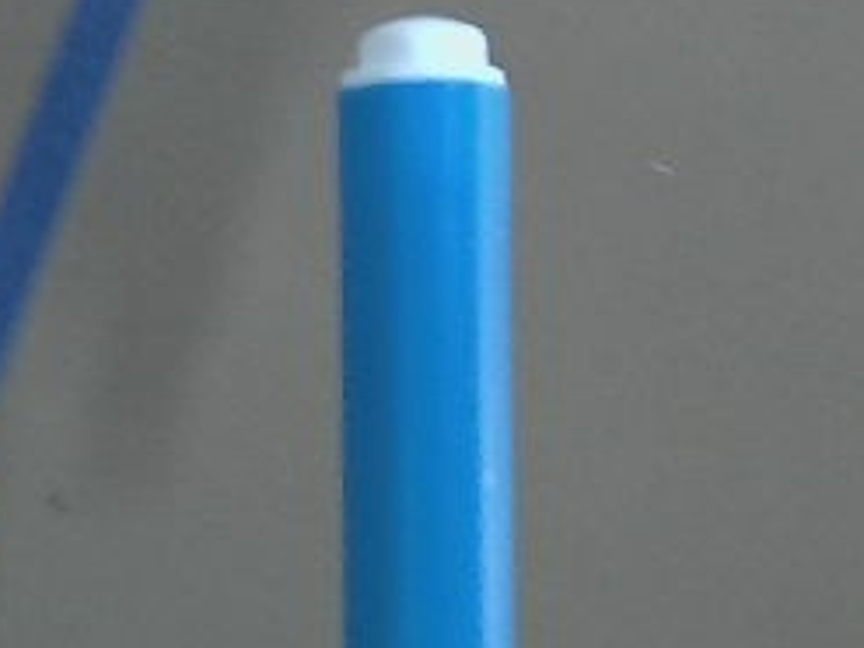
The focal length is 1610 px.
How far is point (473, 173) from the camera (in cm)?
13.2
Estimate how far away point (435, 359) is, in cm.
13.0
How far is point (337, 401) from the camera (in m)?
0.265
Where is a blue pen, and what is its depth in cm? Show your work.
Location: (421, 96)
Edge pixels: (347, 531), (508, 530)
Apparent span = sqrt((508 - 347)^2 + (531 - 530)^2) = 161 px
True span ≈ 1.3 cm
Depth = focal length * true span / apparent span = 1610 * 1.3 / 161 = 13.0 cm
